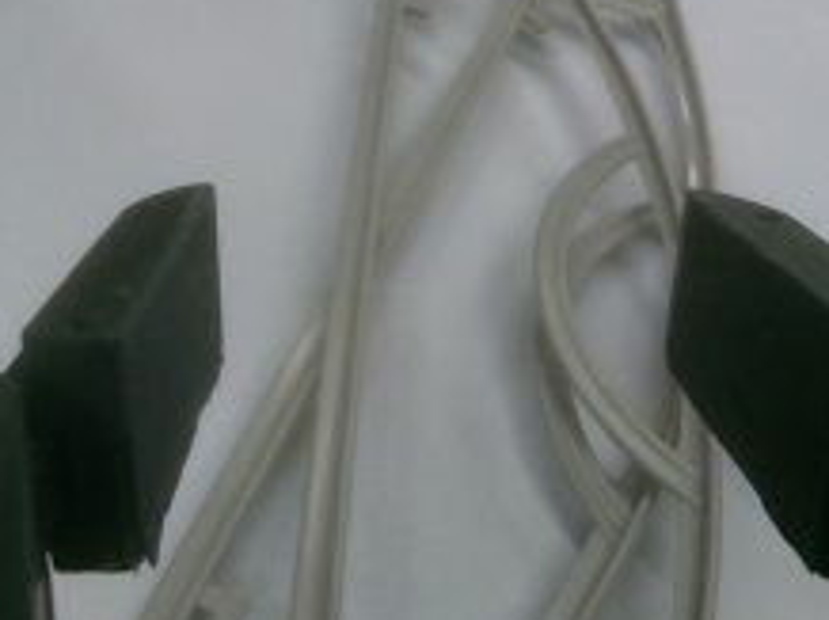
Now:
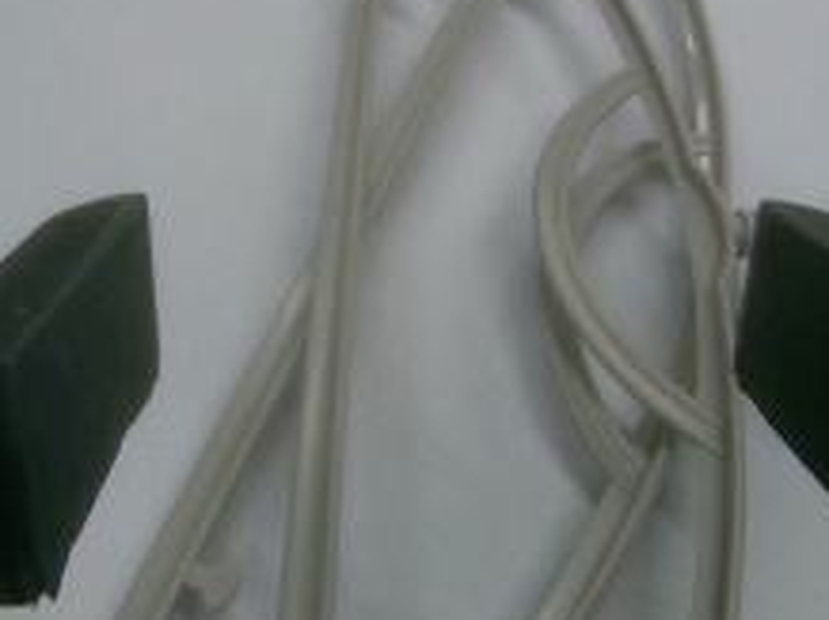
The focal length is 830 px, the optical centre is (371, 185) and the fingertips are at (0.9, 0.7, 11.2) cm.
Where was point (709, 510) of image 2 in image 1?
[686, 559]
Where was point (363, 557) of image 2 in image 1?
[363, 586]
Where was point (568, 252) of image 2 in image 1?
[564, 304]
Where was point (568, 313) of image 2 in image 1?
[561, 362]
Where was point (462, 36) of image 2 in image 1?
[474, 90]
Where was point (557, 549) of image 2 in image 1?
[543, 588]
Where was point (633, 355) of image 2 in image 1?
[618, 405]
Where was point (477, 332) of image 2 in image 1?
[475, 377]
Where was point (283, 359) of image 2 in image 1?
[294, 395]
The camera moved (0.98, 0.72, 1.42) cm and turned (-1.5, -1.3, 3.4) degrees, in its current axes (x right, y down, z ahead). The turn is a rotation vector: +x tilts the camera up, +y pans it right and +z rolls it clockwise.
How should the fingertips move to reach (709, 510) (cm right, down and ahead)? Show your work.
Match in image 1: (686, 559)
Lens distortion: small
Corrected for the turn = (686, 559) rotated by (1.5, 1.3, -3.4) degrees = (725, 517)
Disparity in x = 725 - 709 = 16 px
Pixels from centre = 725 - 371 = 354 px
Depth = (focal length × move right - pixels from centre × move ahead) / disparity = (830 × 0.98 - 354 × 1.42) / 16 = (813.4 - 502.68) / 16 = 310.72 / 16 = 19.4 cm
Right of the camera = (x - centre x) × depth / focal length = (709 - 371) × 19.4 / 830 = 7.9 cm
Down from the camera = (y - centre y) × depth / focal length = (510 - 185) × 19.4 / 830 = 7.6 cm
From the fingertips = (right, down, depth) - fingertips = (7.9, 7.6, 19.4) - (0.9, 0.7, 11.2) = (7.0, 6.9, 8.2) cm
Between the fingers? no
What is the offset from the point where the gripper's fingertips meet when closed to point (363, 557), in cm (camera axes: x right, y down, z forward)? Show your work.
Match in image 1: (363, 586)
Lens distortion: small
Corrected for the turn = (363, 586) rotated by (1.5, 1.3, -3.4) degrees = (405, 559)
Disparity in x = 405 - 363 = 42 px
Pixels from centre = 405 - 371 = 34 px
Depth = (focal length × move right - pixels from centre × move ahead) / disparity = (830 × 0.98 - 34 × 1.42) / 42 = (813.4 - 48.28) / 42 = 765.12 / 42 = 18.2 cm
Right of the camera = (x - centre x) × depth / focal length = (363 - 371) × 18.2 / 830 = -0.2 cm
Down from the camera = (y - centre y) × depth / focal length = (557 - 185) × 18.2 / 830 = 8.2 cm
From the fingertips = (right, down, depth) - fingertips = (-0.2, 8.2, 18.2) - (0.9, 0.7, 11.2) = (-1.1, 7.5, 7.0) cm
Between the fingers? no
